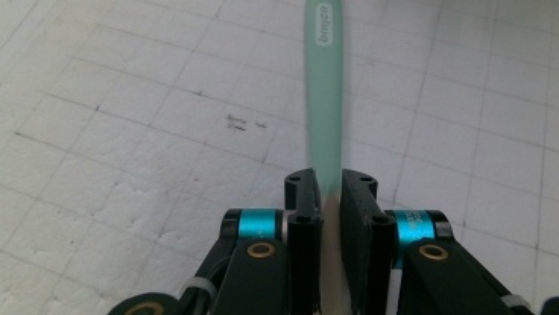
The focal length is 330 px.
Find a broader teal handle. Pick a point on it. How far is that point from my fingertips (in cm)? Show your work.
Where the fingertips would meet: at (327, 200), depth ≈ 11.2 cm
Broader teal handle: at (316, 69), depth ≈ 13.1 cm
Ahead = object depth − fingertip depth = 13.1 − 11.2 = 1.9 cm
Right of the fingertips ≈ -0.2 cm
Down from the fingertips ≈ -5.1 cm
Total distance = √(ahead² + right² + down²) = √(1.9² + (-0.2)² + (-5.1)²) = 5.4 cm
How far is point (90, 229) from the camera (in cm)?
11.0
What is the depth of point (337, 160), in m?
0.108
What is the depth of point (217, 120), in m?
0.125
